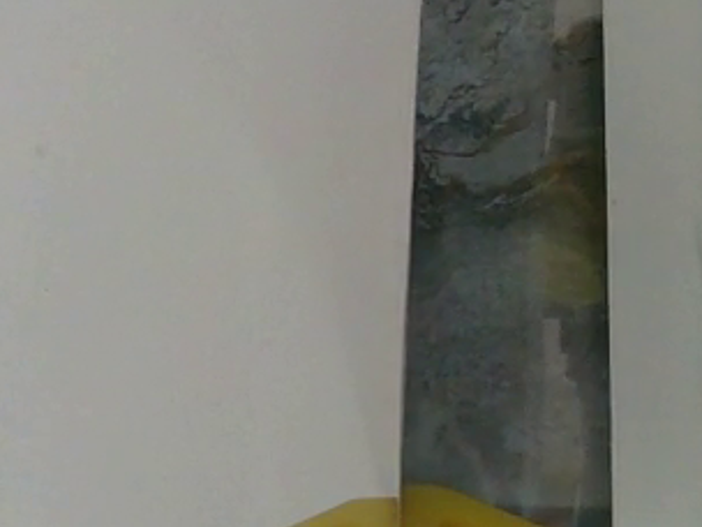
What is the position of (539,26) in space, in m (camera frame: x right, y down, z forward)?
(0.044, -0.056, 0.207)

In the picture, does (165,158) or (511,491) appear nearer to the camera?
(165,158)

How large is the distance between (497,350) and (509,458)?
28mm

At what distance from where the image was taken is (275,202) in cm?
20.0

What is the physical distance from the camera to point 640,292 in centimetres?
20.6

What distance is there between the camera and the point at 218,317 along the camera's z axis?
207 millimetres

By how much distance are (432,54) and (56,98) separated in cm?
8.8

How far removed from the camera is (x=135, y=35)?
19.9cm

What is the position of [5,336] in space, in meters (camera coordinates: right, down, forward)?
(-0.082, 0.017, 0.220)

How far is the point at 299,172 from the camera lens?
197mm

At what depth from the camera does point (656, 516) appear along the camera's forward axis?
215mm

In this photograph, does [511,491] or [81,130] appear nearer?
[81,130]

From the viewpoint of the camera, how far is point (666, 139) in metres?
0.20

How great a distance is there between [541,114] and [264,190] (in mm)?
68

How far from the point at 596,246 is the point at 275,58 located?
0.09m

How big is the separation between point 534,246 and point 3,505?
145 millimetres

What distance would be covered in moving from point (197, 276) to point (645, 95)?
109mm

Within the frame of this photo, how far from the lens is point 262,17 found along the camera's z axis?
0.19 meters

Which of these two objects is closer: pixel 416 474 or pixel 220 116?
pixel 220 116

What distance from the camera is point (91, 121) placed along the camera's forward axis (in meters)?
0.20

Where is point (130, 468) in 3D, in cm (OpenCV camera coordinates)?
(-5.2, 4.8, 21.8)
